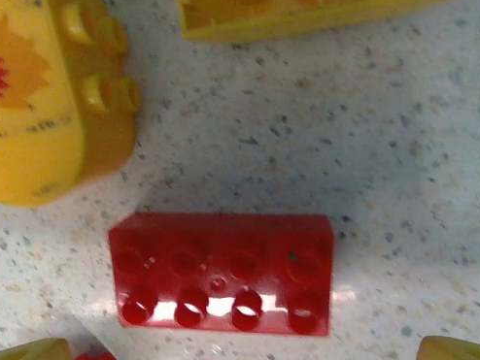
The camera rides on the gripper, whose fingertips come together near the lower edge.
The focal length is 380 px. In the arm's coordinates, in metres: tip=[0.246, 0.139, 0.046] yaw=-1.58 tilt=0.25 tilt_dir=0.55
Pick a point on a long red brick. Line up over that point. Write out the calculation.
Long red brick: at (222, 274)
Spot straight below the gripper: (250, 324)
Offset right in the picture ≈ -0.007 m
Offset up in the picture ≈ 0.015 m
Picture right, in the arm's axes = (cos(yaw), sin(yaw)) = (cos(-1.58), sin(-1.58)) = (-0.009, -1.000)
Picture up, in the arm's axes = (-sin(yaw), cos(yaw)) = (1.000, -0.009)
Move = offset right × picture right + offset up × picture up = -0.007 × (-0.009, -1.000) + 0.015 × (1.000, -0.009) = (0.015, 0.007) m
Target = tip + move = (0.246, 0.139) + (0.015, 0.007) = (0.261, 0.146) m
Length of the move = √(0.015² + 0.007²) = 0.017 m
Lined up before moving (within 0.02 m)? 0.017 < 0.02, so yes
